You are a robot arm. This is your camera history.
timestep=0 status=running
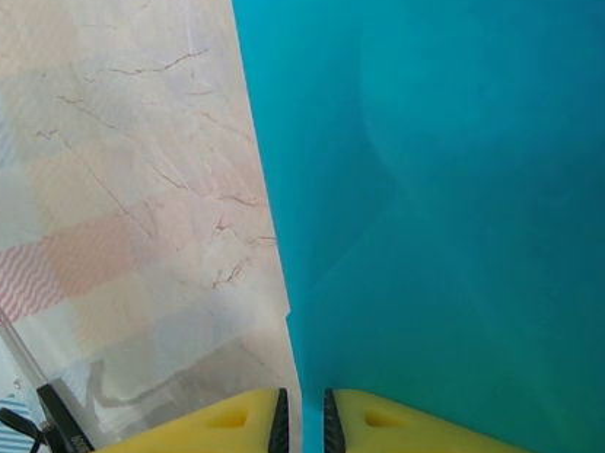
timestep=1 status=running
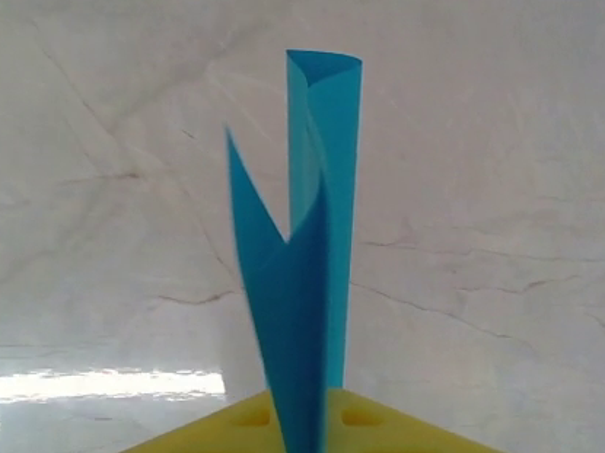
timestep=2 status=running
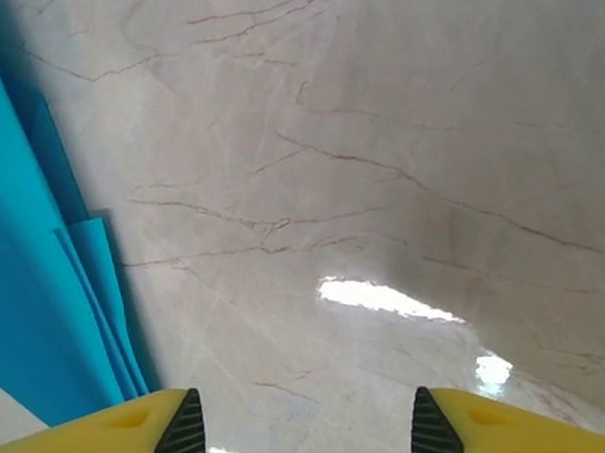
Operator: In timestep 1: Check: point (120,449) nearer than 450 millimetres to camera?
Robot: Yes.
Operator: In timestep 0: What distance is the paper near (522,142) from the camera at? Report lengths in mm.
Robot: 52 millimetres.
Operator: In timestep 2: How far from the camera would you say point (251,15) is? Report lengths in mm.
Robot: 112 millimetres.
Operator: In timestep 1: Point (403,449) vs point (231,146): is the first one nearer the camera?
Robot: Yes.
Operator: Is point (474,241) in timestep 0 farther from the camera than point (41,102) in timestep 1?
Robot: No.
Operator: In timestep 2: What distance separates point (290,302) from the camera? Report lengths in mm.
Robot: 127 millimetres.
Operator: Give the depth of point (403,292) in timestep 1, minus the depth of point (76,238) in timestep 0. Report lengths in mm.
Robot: 33 millimetres.
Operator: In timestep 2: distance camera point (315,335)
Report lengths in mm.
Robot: 126 millimetres.
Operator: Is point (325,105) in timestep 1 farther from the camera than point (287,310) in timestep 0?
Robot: Yes.
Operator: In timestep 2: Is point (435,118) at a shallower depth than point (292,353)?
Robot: Yes.
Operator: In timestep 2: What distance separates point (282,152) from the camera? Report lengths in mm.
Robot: 118 millimetres.
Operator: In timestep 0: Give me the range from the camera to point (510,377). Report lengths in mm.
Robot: 64 millimetres.
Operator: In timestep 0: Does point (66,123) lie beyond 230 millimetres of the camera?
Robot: No.
